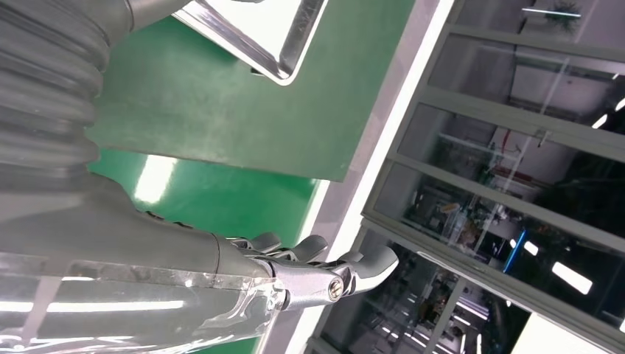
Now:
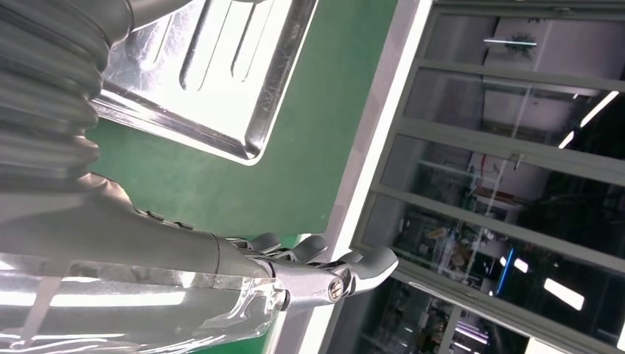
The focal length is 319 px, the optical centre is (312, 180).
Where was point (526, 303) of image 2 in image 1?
[533, 281]
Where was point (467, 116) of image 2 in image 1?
[494, 91]
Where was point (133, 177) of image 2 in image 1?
[169, 90]
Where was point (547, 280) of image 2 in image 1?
[556, 264]
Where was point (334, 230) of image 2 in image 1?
[347, 195]
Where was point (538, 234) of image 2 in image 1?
[554, 216]
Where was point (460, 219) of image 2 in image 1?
[475, 194]
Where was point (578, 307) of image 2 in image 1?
[585, 291]
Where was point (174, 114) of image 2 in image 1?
[219, 14]
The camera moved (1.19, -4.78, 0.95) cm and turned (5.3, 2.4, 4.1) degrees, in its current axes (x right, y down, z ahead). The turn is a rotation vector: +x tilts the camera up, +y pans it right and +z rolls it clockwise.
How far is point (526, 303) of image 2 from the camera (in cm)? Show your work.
In image 1: (533, 281)
Lens distortion: small
With the camera's turn undone = (533, 281) rotated by (-5.3, -2.4, -4.1) degrees = (528, 295)
Disparity in y = 295 - 303 = -8 px, too small to triangulate
Depth: about 212.7 cm
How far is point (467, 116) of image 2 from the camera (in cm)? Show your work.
In image 1: (494, 91)
Lens distortion: small
With the camera's turn undone = (494, 91) rotated by (-5.3, -2.4, -4.1) degrees = (467, 112)
Disparity in y = 112 - 116 = -4 px, too small to triangulate
Depth: about 239.3 cm
